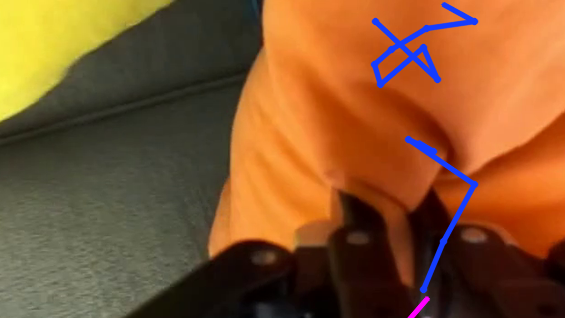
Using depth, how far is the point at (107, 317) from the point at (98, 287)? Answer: Looks like 0.9 inches.
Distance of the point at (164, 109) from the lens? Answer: The depth is 21.0 inches.
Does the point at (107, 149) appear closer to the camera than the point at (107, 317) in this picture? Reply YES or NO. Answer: NO
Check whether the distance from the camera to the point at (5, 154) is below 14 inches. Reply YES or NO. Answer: NO
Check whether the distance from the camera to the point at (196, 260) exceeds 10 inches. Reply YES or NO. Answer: YES
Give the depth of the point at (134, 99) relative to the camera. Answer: It's roughly 21.1 inches from the lens.
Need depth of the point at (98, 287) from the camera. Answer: Approximately 17.3 inches.
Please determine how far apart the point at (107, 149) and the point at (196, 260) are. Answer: Roughly 4.7 inches in a straight line.
